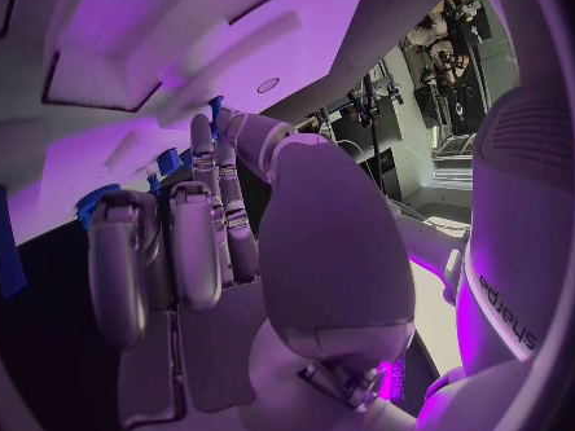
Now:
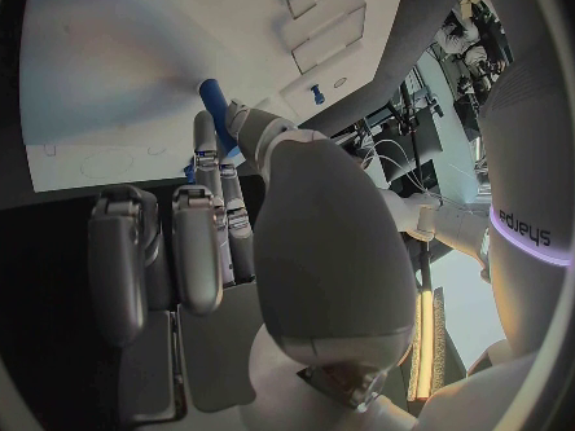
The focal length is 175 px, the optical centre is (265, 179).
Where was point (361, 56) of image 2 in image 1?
[305, 42]
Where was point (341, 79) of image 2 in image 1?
[269, 80]
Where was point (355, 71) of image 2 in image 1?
[296, 66]
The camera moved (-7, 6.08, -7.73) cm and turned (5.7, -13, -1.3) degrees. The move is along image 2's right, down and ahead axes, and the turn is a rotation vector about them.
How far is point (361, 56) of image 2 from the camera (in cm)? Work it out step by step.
In image 1: (305, 42)
Lens distortion: too large to triangulate
Estimated depth ≈ 19.0 cm
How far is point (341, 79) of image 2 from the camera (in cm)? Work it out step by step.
In image 1: (269, 80)
Lens distortion: too large to triangulate
Estimated depth ≈ 22.0 cm
